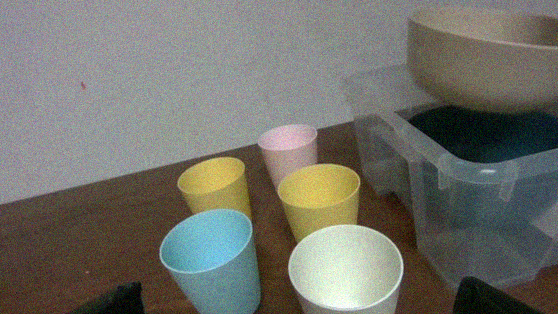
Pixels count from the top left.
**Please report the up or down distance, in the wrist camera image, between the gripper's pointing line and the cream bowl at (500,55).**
5.1cm up in the wrist view.

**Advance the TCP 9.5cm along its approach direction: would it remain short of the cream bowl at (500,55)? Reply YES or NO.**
YES

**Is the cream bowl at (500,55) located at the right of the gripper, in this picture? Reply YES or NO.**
YES

